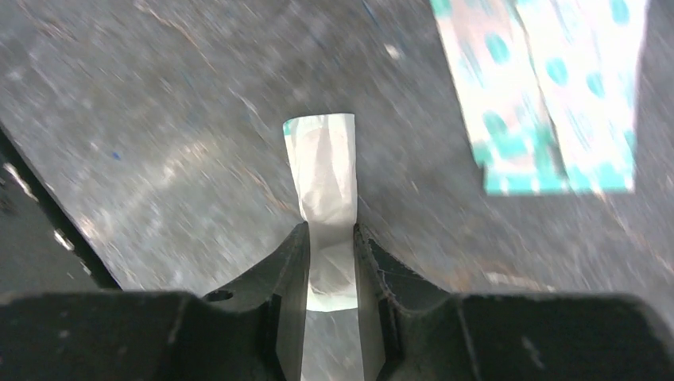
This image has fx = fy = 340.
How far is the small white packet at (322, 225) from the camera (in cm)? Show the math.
Real span ≈ 8.8 cm
Edge pixels: (318, 115), (326, 311)
Span in pixels = √((326 - 318)² + (311 - 115)²) = 196 px
Depth = focal length × real span / span in pixels = 340 × 8.8 / 196 = 15.3 cm
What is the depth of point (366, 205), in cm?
15.3
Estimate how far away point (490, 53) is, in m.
0.14
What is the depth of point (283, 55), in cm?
14.5
